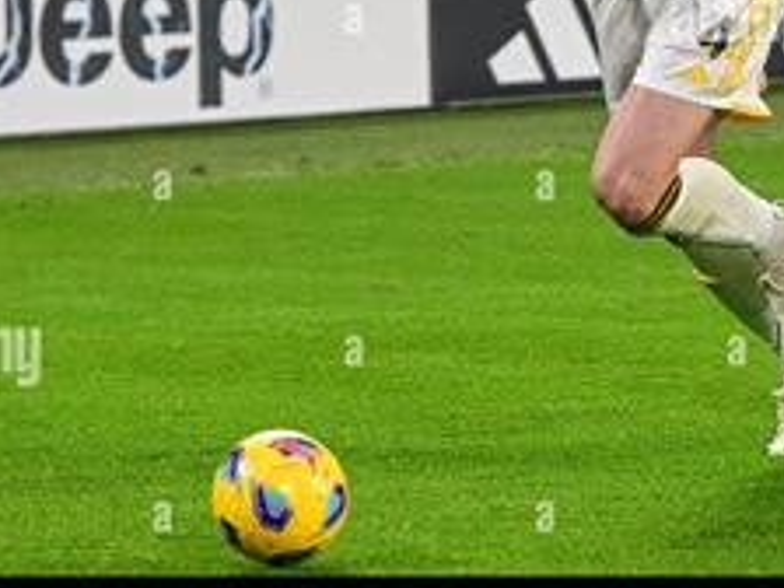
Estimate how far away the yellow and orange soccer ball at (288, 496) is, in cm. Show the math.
Endpoints: (210, 496), (350, 497)
True size ≈ 31.4 cm
Size in the image = √((350 − 210)² + (497 − 496)²) = 140 px
Focal length ≈ 4020 px
Distance from the camera = focal length × true size / size in the image = 4020 × 31.4 / 140 = 901.6 cm
